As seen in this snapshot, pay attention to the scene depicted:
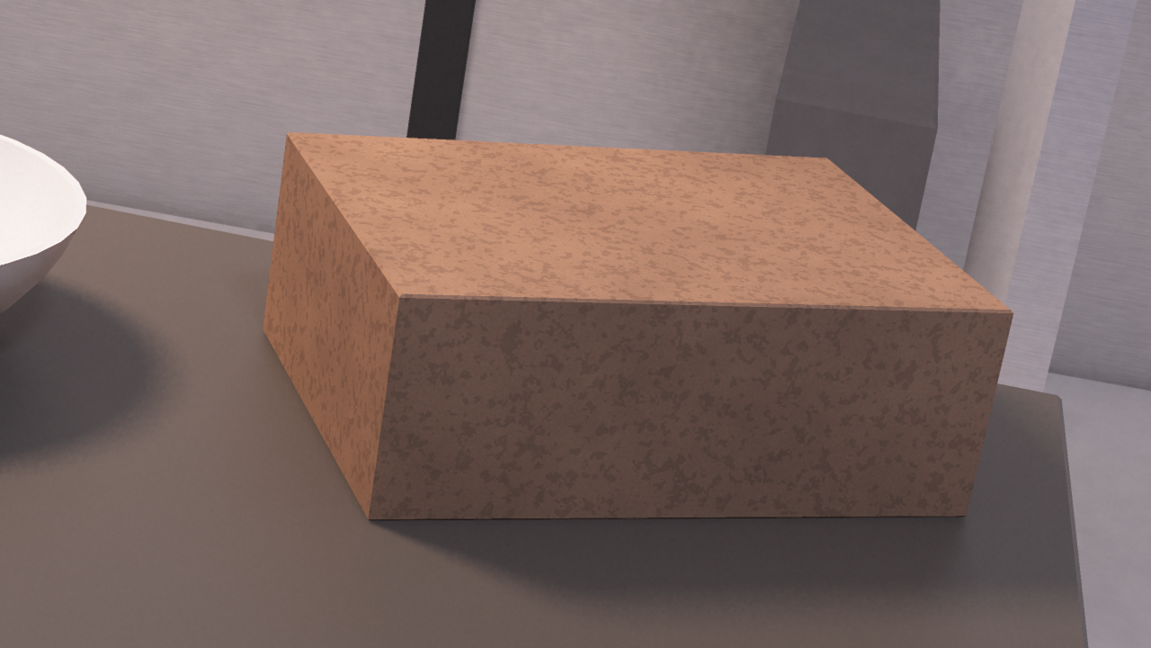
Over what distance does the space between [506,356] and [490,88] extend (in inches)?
88.74

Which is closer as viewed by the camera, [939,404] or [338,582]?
[338,582]

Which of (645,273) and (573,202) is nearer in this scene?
(645,273)

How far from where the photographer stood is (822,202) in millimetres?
838

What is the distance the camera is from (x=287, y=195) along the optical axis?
2.683 feet

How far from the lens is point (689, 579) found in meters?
0.725

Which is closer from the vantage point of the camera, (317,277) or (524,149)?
(317,277)

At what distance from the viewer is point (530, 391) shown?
727mm

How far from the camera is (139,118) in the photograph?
9.861 feet

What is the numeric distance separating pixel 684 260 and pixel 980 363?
0.306 ft

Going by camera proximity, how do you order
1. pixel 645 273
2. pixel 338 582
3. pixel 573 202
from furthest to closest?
1. pixel 573 202
2. pixel 645 273
3. pixel 338 582

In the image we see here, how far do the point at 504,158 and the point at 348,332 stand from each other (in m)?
0.106

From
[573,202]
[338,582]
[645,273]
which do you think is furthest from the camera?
[573,202]

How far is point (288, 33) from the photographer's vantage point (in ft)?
9.695

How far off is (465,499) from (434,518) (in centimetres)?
1.0

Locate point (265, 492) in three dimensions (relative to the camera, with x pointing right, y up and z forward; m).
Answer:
(-0.087, -0.047, 0.734)

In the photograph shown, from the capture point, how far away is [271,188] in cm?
302.1

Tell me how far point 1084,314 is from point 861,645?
233.9 cm

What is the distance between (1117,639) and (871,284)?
169.6cm

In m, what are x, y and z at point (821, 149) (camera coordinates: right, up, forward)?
(0.201, 0.142, 2.130)

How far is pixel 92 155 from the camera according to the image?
302.6cm

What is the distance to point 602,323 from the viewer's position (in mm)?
726

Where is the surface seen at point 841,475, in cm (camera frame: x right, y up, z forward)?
(7.9, -4.5, 77.2)
